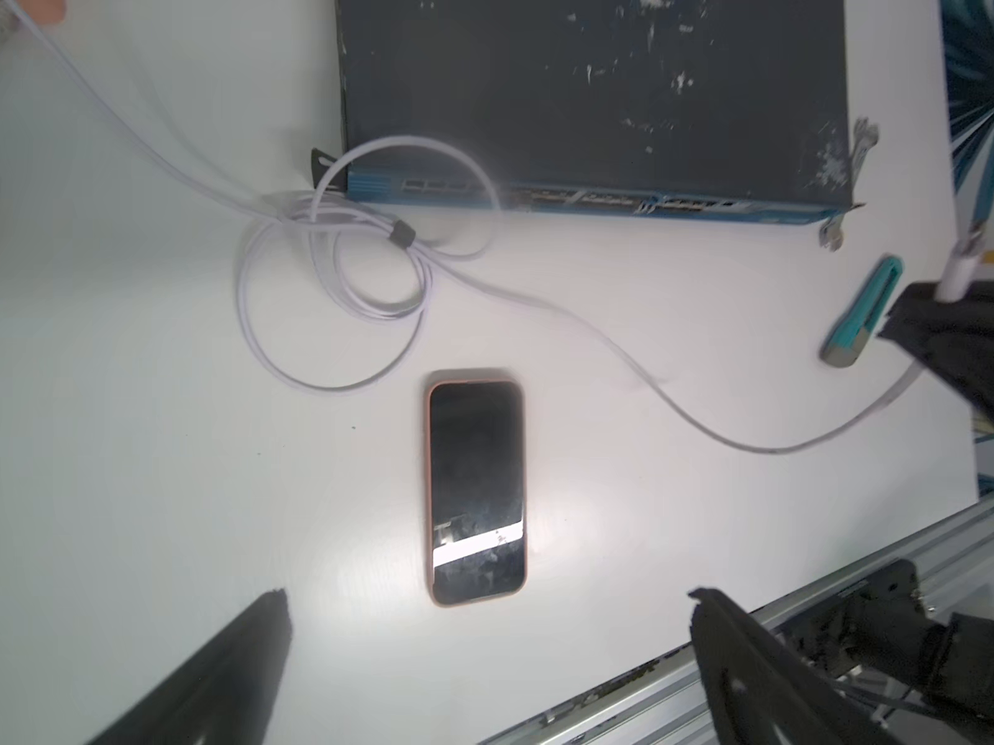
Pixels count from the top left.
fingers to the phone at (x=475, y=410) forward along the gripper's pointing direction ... 192 millimetres.
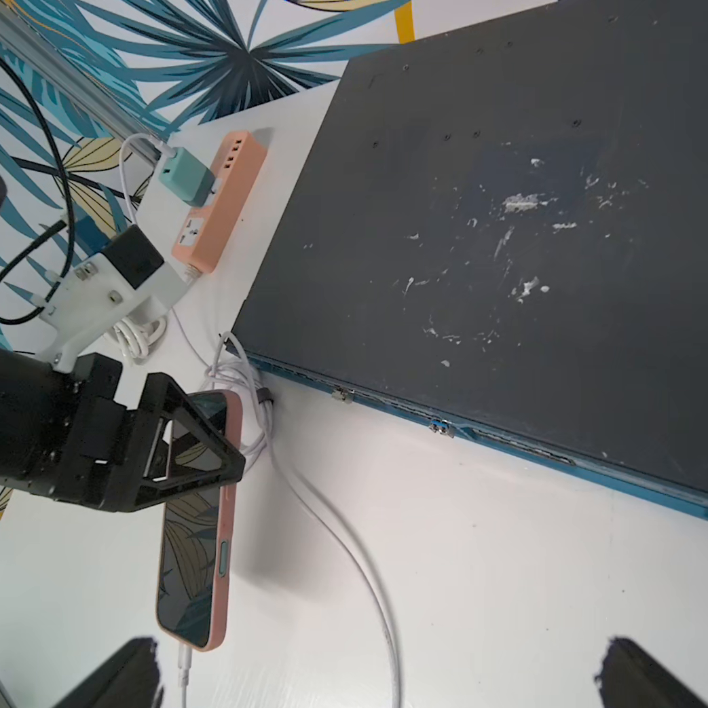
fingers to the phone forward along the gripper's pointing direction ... 160 millimetres.
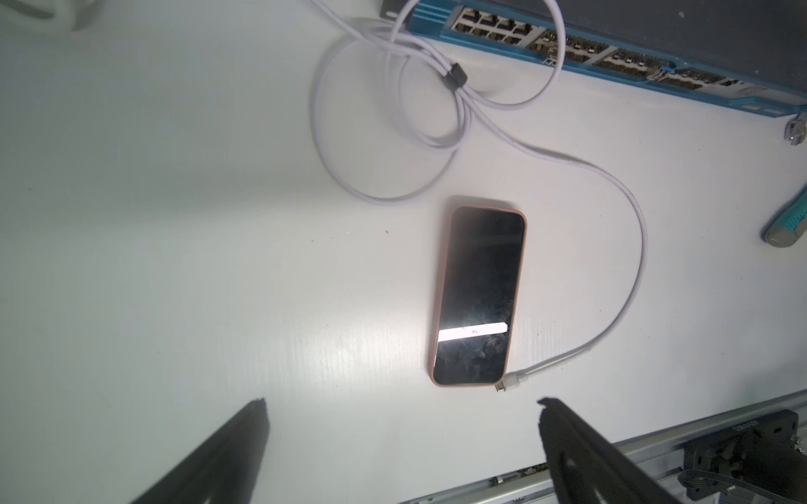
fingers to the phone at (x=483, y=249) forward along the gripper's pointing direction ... 152 millimetres.
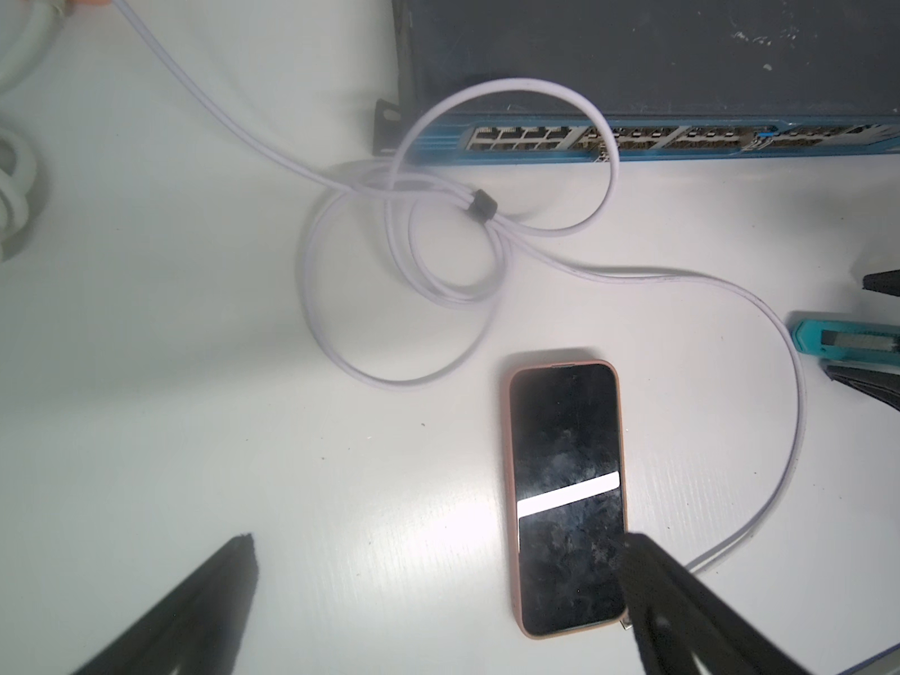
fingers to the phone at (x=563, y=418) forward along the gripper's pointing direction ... 119 millimetres.
